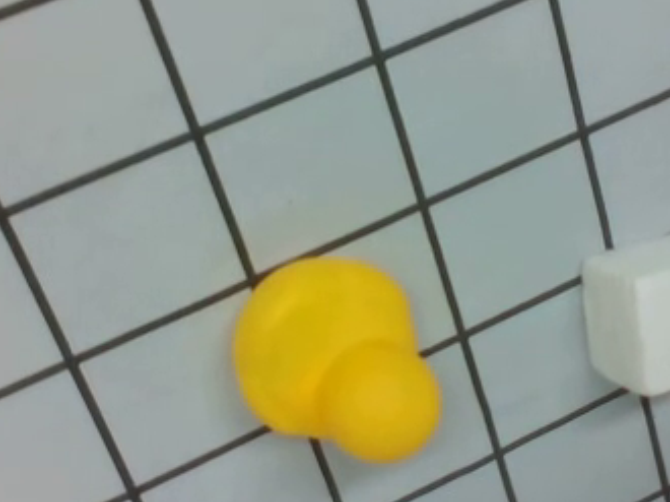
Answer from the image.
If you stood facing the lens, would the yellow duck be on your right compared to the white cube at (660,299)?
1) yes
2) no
1)

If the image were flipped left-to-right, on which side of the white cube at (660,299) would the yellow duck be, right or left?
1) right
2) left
1)

